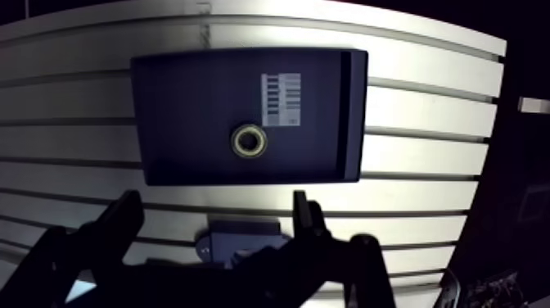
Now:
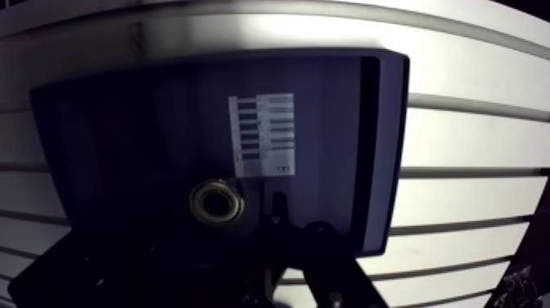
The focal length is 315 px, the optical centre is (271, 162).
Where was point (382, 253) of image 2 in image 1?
[357, 181]
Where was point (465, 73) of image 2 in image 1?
[411, 65]
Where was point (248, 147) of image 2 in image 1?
[271, 106]
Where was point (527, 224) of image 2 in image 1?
[476, 183]
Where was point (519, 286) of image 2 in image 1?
[505, 292]
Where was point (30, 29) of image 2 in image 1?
[121, 20]
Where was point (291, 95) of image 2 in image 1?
[299, 74]
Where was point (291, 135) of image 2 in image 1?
[298, 100]
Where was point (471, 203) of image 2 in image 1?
[425, 159]
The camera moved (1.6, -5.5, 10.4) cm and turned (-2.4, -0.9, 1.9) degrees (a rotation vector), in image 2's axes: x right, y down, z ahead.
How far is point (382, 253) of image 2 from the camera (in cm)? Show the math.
Same point in image 1: (357, 181)
Lens distortion: too large to triangulate
Depth ~ 18.8 cm
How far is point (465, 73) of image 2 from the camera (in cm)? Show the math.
Same point in image 1: (411, 65)
Lens distortion: too large to triangulate
Depth ~ 16.7 cm
